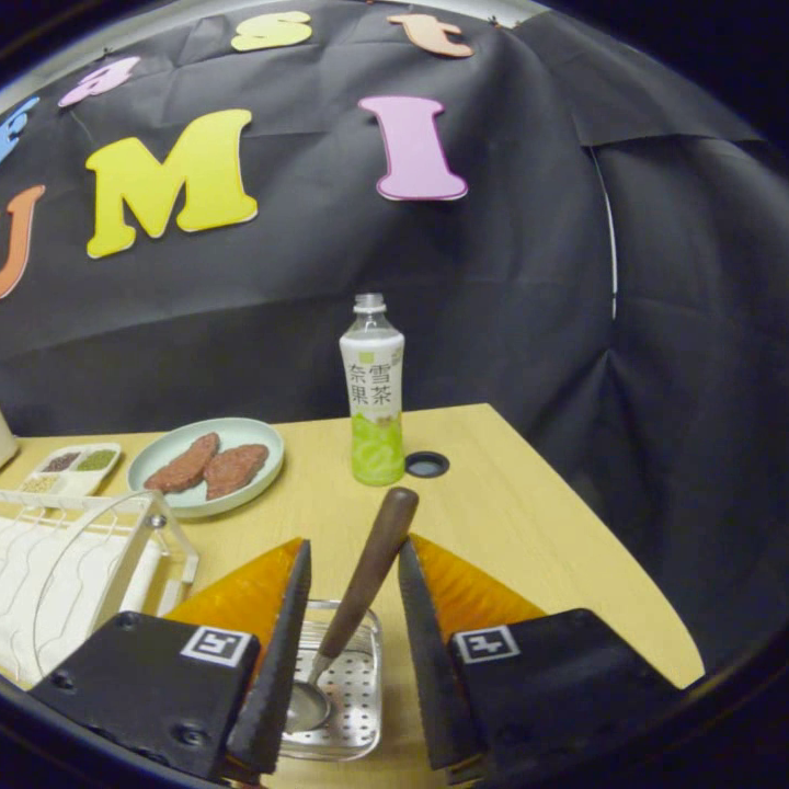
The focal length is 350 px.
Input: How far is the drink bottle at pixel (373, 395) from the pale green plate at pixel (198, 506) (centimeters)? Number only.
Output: 20.9
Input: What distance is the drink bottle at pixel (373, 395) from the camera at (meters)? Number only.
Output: 0.322
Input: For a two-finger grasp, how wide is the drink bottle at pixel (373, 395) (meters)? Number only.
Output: 0.050
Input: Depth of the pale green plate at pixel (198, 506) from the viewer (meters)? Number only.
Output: 0.304
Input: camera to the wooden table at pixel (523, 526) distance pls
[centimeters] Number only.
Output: 28.1
